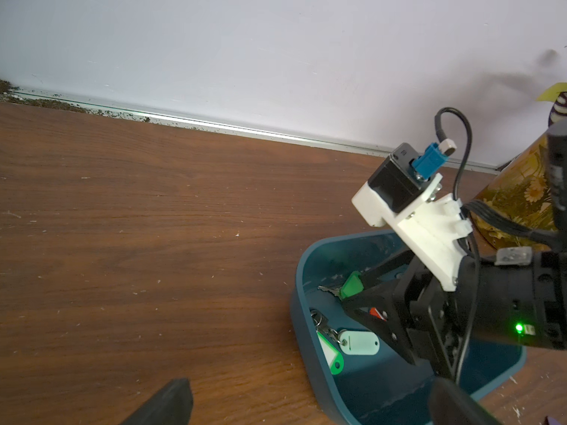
Operator: The green key tag located at (338,365), left or right of the fingertips, and how much?
Robot: 1.3 in to the right
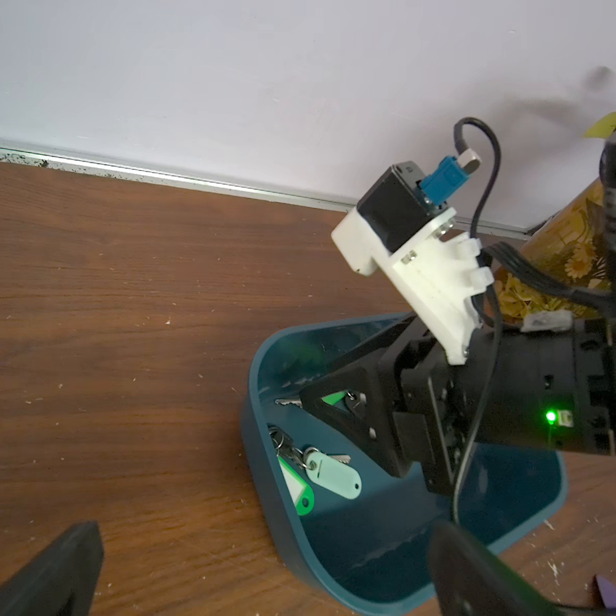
Operator: The green-tagged key located at (327,471), left or right of the fingertips, and how much?
Robot: 2.1 in to the right
